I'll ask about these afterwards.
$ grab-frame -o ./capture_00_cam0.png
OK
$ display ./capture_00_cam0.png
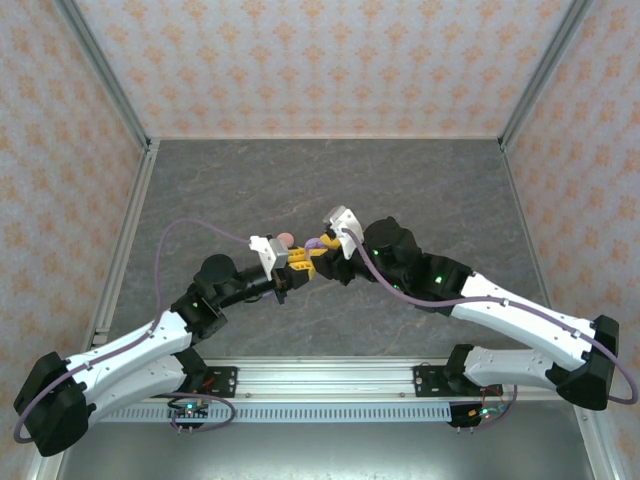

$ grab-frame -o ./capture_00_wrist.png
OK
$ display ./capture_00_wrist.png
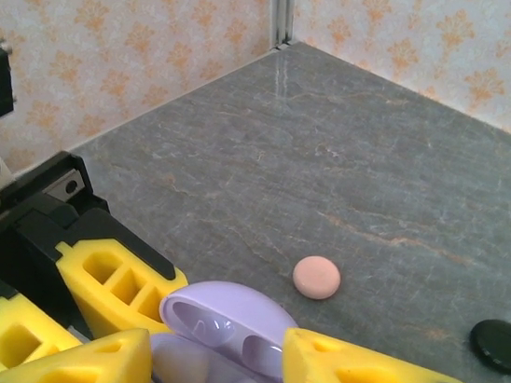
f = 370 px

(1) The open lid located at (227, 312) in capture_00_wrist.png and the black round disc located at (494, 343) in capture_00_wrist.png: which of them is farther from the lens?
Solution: black round disc
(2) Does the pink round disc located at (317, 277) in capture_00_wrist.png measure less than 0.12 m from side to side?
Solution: yep
